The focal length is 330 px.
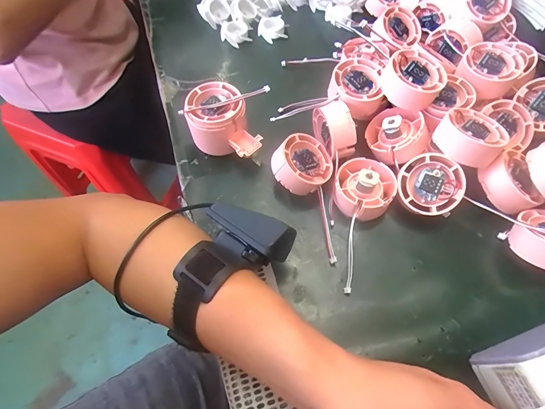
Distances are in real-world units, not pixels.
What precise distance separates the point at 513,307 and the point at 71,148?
30.49 inches

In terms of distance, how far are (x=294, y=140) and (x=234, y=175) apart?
75 millimetres

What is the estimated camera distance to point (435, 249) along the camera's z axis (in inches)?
11.52

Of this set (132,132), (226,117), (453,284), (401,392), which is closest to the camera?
(401,392)

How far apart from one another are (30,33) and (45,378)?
0.959 m

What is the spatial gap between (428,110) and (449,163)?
0.198ft

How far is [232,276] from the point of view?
221mm

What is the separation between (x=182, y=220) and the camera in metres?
0.261

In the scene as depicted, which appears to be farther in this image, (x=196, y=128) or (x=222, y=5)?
(x=222, y=5)

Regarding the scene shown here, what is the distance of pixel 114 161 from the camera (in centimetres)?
76.3

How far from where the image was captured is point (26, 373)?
0.935 m

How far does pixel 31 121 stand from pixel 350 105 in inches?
25.42

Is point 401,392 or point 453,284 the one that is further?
point 453,284

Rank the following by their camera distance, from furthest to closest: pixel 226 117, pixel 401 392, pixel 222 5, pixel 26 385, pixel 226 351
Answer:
pixel 26 385, pixel 222 5, pixel 226 117, pixel 226 351, pixel 401 392

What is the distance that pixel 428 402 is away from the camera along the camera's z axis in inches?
6.64

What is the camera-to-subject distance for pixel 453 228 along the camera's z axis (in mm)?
303

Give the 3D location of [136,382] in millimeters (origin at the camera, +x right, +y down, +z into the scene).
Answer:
(-176, 230, 425)

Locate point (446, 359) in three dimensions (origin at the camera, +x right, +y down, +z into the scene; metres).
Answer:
(0.129, 0.115, 0.245)

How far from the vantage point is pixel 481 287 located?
272 mm

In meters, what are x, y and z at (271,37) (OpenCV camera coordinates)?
(-0.001, -0.220, 0.434)

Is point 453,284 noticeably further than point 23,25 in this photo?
No

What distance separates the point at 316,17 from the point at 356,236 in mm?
334

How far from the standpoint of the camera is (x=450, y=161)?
285 millimetres
